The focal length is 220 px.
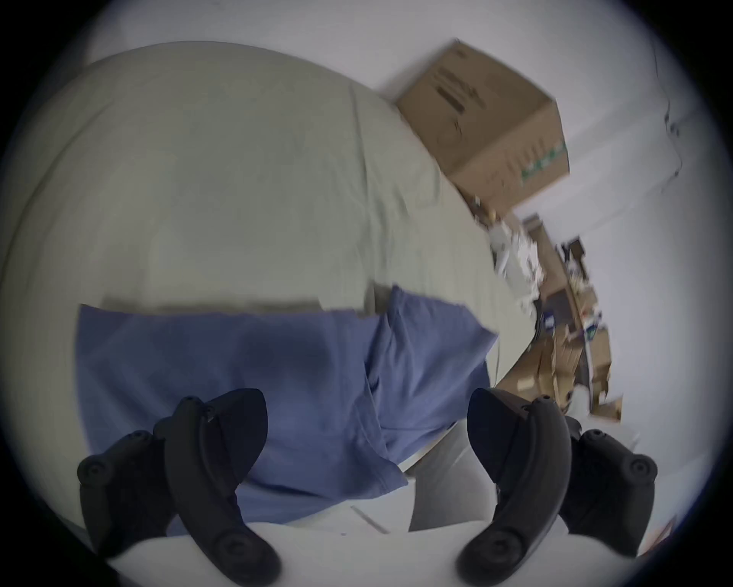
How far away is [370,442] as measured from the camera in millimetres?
165

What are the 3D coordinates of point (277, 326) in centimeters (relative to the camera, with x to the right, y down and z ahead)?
(-6.8, 2.5, 15.5)

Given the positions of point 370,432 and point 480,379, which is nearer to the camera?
point 370,432

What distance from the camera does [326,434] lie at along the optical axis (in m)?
0.151

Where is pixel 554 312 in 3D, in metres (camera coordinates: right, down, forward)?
(1.867, 0.182, 1.636)

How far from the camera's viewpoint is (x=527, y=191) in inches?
28.32

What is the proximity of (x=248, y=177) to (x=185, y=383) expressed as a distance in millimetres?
195

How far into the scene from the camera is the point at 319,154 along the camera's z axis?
0.259m

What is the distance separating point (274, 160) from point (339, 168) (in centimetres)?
9.7

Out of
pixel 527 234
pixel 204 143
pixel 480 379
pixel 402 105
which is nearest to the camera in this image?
pixel 204 143

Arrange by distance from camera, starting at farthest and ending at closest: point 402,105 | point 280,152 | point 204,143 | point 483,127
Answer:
point 402,105, point 483,127, point 280,152, point 204,143

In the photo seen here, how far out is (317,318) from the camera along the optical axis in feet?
0.584

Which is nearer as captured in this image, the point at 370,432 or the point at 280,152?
the point at 370,432

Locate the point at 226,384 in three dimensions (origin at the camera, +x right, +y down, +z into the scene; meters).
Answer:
(-0.094, 0.060, 0.118)

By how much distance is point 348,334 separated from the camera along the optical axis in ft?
0.627

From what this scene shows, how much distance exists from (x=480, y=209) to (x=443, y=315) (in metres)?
0.688

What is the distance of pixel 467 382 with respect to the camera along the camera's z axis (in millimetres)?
252

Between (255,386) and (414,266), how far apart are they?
24.0cm

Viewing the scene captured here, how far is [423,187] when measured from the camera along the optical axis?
0.430 metres

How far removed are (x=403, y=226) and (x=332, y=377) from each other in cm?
23.9

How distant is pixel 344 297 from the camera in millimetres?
205

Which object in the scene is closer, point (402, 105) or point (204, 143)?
point (204, 143)

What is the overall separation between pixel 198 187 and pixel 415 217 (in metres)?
0.313
